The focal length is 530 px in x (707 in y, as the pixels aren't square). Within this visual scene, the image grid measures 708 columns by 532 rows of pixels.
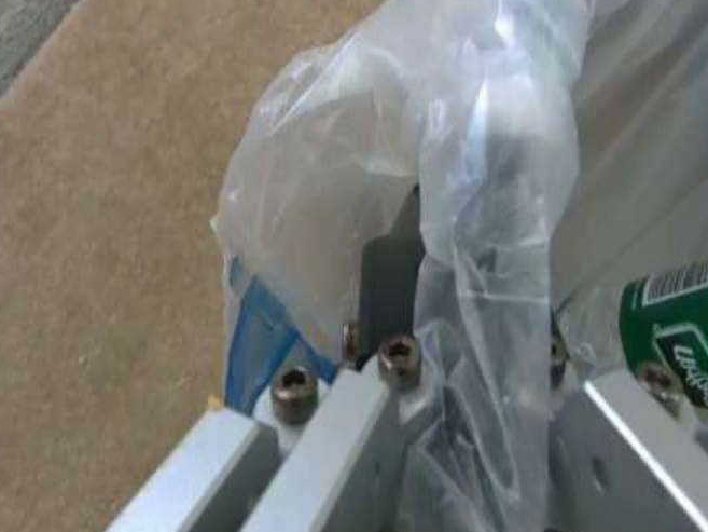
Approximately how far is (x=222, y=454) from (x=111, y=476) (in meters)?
0.365

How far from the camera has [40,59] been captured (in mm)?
502

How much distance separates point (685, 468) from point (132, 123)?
508mm

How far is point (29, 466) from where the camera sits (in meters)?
0.394

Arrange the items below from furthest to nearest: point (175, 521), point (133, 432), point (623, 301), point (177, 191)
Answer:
point (177, 191)
point (133, 432)
point (623, 301)
point (175, 521)

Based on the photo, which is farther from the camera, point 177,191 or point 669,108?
point 177,191

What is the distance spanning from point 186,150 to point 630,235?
0.399 meters

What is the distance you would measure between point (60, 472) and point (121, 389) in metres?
0.057

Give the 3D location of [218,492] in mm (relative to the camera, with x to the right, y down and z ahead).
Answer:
(-19, 25, 79)

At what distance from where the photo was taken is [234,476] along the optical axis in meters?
0.083

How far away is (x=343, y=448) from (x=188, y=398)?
0.374 metres

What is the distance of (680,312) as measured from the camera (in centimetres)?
19.4

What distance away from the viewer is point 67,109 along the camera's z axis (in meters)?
0.491

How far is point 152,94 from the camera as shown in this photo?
1.676 feet

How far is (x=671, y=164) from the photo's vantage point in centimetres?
19.7

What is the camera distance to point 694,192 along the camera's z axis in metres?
0.202

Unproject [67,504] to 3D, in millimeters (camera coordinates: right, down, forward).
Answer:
(-201, 126, 390)

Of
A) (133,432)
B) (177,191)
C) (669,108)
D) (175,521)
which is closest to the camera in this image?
(175,521)

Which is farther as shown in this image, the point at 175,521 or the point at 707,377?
the point at 707,377

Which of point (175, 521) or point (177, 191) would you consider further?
point (177, 191)

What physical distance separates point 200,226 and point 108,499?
17.8 centimetres

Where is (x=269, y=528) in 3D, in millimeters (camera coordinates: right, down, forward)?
(-11, 26, 71)

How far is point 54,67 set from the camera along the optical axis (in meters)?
0.502
